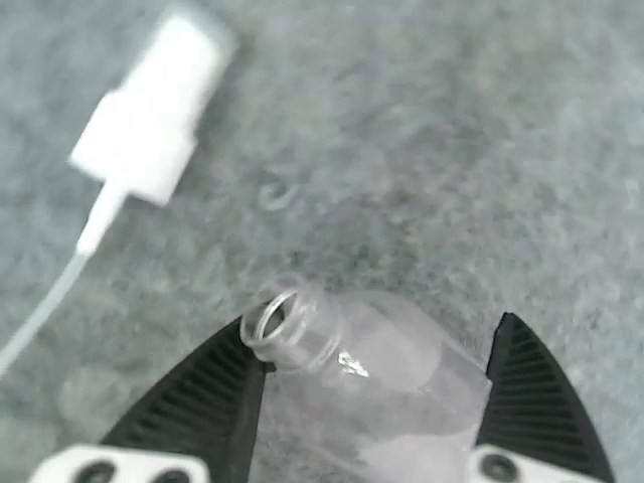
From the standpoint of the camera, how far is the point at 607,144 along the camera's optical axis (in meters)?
0.17

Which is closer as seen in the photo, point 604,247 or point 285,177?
point 285,177

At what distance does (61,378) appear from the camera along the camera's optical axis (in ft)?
0.40

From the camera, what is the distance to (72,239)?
0.12m

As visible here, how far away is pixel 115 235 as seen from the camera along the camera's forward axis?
0.12m

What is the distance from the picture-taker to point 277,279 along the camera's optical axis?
0.14 m

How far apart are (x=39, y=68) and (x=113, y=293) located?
2.31 inches

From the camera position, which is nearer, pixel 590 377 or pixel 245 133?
pixel 245 133

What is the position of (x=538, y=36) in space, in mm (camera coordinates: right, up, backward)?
(69, 69, -152)

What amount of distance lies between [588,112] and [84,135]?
161mm

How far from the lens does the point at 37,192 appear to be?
114 millimetres

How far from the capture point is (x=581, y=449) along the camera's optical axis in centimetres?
7.9

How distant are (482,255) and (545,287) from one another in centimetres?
3.1

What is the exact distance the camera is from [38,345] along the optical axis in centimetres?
11.9

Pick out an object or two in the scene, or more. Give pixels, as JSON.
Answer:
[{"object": "clear held bottle", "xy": [382, 404]}]

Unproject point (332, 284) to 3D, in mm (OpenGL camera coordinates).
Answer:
(0, -13, -142)

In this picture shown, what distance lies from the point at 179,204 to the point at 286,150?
0.03 metres

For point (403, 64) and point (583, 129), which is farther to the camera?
point (583, 129)
